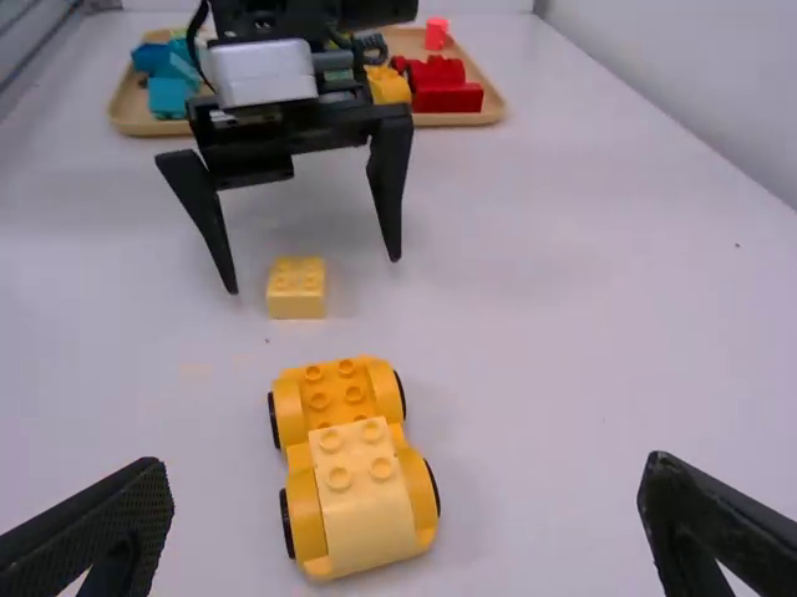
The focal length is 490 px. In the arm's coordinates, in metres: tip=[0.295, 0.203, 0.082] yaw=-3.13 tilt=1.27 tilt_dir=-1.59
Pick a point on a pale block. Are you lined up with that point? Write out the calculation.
Pale block: at (364, 491)
Where the gripper would land if lowered vertically: below the image
Error right in the image ≈ -0.009 m
Error up in the image ≈ 0.037 m
Image right, in the arm's axes = (cos(yaw), sin(yaw)) = (cos(-3.13), sin(-3.13)) = (-1.000, -0.012)
Image up, in the arm's axes = (-sin(yaw), cos(yaw)) = (0.012, -1.000)
Move = error right × image right + error up × image up = -0.009 × (-1.000, -0.012) + 0.037 × (0.012, -1.000) = (0.009, -0.037) m
Target = tip + move = (0.295, 0.203) + (0.009, -0.037) = (0.304, 0.166) m
Distance to move = √(0.009² + (-0.037)²) = 0.038 m
Lined up (within 0.02 m)? 0.038 ≥ 0.02, so no
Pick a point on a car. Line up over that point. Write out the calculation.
Car: at (326, 401)
Where the gripper would land if lowered vertically: below the image
Error right in the image ≈ -0.027 m
Error up in the image ≈ 0.086 m
Image right, in the arm's axes = (cos(yaw), sin(yaw)) = (cos(-3.13), sin(-3.13)) = (-1.000, -0.012)
Image up, in the arm's axes = (-sin(yaw), cos(yaw)) = (0.012, -1.000)
Move = error right × image right + error up × image up = -0.027 × (-1.000, -0.012) + 0.086 × (0.012, -1.000) = (0.028, -0.086) m
Target = tip + move = (0.295, 0.203) + (0.028, -0.086) = (0.323, 0.117) m
Distance to move = √(0.028² + (-0.086)²) = 0.090 m
Already lined up (within 0.02 m)? 0.090 ≥ 0.02, so no
